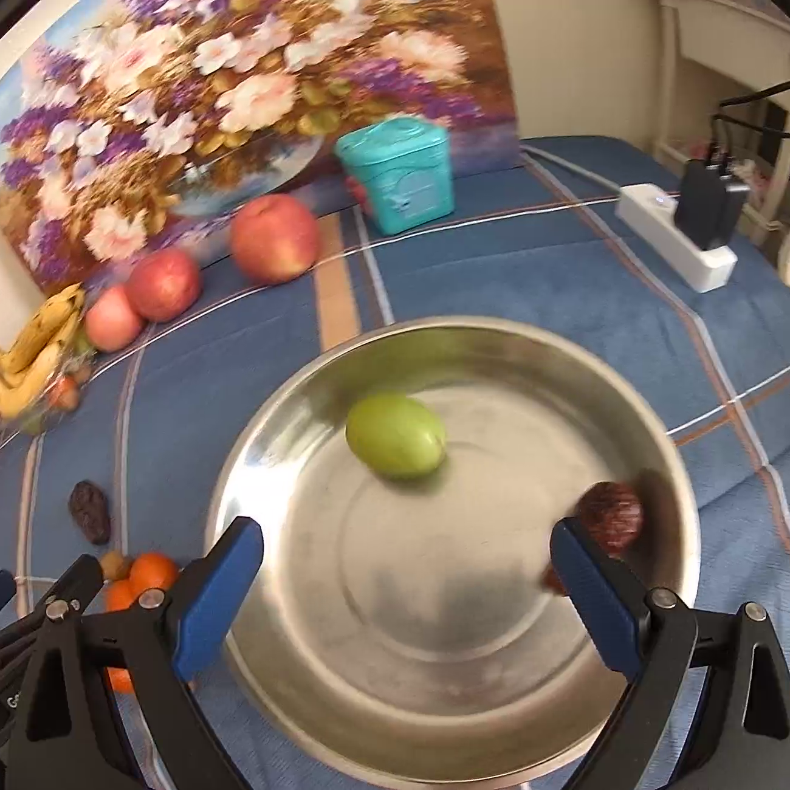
Which has the larger depth value, the green fruit or the dark wrinkled date?
The green fruit is the more distant one.
Width of the green fruit please.
Looks like 0.051 m.
For this image, determine the depth of the metal dish.
That's 0.138 m.
